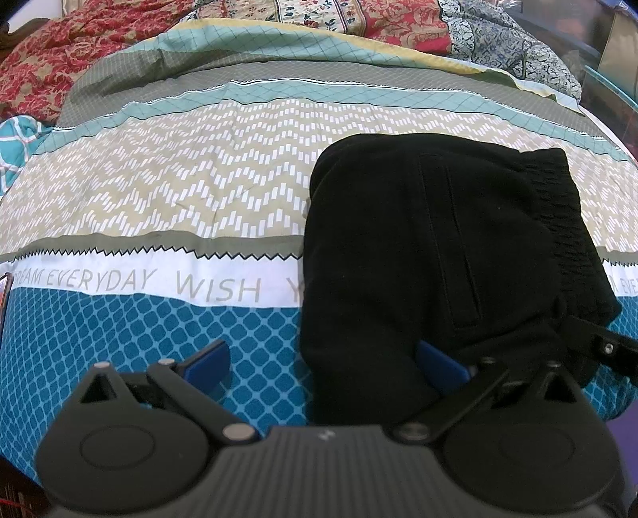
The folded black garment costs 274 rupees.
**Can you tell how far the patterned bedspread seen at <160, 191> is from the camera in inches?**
About 9.5 in

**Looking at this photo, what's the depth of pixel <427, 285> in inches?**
About 5.7 in

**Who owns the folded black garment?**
Can't tell from the photo

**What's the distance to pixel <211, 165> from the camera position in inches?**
About 10.6 in

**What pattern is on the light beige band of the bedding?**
Zigzag rows of short white dashes

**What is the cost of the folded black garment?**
The folded black garment costs 274 rupees.

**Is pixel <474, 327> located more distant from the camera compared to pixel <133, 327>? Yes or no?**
No

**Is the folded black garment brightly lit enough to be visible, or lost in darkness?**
It's lit well enough to be visible

